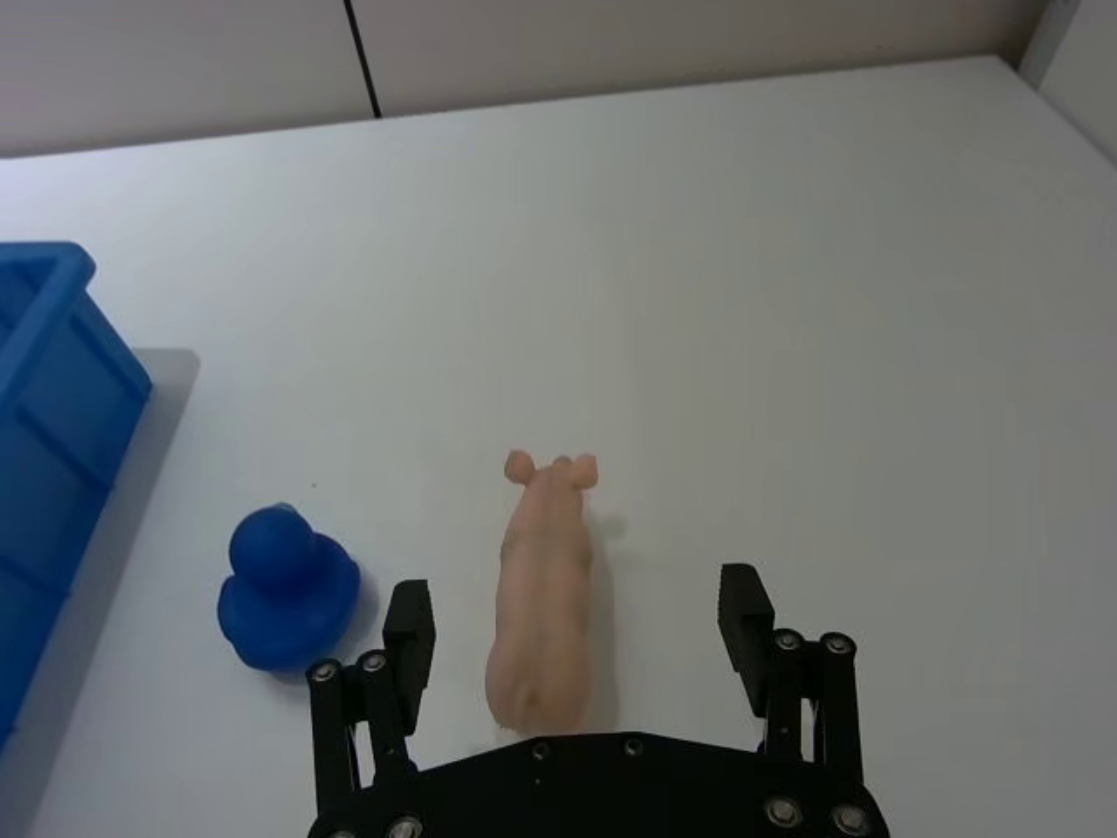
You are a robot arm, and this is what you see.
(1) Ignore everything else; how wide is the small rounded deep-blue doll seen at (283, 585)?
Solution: 45 millimetres.
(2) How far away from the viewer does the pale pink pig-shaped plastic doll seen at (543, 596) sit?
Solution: 207 millimetres.
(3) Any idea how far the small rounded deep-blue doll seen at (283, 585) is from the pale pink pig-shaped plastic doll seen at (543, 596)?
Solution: 86 millimetres.
